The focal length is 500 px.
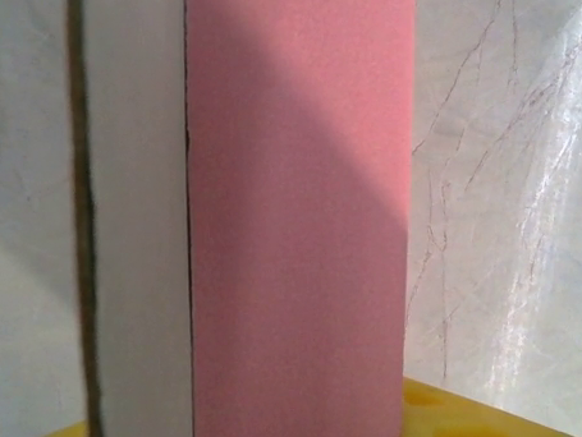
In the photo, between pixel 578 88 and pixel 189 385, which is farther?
pixel 578 88

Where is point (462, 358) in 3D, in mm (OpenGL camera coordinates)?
(66, -54, -193)

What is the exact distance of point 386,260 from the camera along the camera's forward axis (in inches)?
2.46

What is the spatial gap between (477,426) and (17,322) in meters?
0.185

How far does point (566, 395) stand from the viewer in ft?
0.636

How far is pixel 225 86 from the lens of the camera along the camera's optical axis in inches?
2.29

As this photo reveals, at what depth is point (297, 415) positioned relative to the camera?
0.064m

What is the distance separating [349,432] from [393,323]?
15 mm

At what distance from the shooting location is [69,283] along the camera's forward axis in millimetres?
195

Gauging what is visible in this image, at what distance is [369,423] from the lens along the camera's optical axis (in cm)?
6.5

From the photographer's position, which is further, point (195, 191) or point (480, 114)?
point (480, 114)

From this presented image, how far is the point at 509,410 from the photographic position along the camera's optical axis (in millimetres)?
195

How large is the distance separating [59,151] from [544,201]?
18.4cm

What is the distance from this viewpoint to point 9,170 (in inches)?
7.52

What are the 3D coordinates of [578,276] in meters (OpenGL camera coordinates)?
(0.109, -0.022, -0.189)

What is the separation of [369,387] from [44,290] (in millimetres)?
169

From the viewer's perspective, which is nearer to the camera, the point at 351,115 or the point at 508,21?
the point at 351,115

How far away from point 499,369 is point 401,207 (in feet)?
0.524

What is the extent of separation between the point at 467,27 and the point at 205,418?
0.168 metres

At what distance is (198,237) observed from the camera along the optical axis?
0.061 metres

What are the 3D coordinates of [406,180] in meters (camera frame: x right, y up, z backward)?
(0.014, 0.005, -0.061)
